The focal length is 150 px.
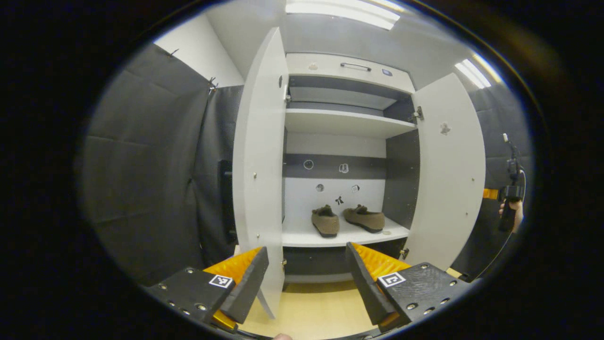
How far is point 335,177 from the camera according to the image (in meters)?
0.648

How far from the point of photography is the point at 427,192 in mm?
358

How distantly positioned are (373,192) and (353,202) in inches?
4.51

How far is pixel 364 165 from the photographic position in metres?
0.645

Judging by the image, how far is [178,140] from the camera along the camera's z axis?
66.6 centimetres

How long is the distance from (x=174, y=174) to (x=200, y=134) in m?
0.391

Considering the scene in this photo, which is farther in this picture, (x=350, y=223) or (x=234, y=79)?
(x=234, y=79)

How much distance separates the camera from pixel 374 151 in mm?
646

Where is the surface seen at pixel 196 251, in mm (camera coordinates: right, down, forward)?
(-710, 599, 680)

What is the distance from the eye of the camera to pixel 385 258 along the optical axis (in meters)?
0.095

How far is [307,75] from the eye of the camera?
41.3 cm

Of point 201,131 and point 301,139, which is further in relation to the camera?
point 201,131

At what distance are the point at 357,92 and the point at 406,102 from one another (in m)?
0.213

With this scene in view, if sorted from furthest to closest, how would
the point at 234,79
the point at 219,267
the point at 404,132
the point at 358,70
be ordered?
the point at 234,79, the point at 404,132, the point at 358,70, the point at 219,267

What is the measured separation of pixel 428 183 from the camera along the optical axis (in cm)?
35.9

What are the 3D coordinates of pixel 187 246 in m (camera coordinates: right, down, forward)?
(-0.720, 0.525, 0.623)

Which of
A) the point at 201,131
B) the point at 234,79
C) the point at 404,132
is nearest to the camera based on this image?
the point at 404,132

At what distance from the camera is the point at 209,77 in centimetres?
92.9

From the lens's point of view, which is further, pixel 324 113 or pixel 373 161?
pixel 373 161

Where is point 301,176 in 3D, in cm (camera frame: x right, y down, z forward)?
(-0.3, 1.8, 65.4)

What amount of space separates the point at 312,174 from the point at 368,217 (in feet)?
1.020

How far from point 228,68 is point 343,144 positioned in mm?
1976

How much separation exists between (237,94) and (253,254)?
48.69 inches
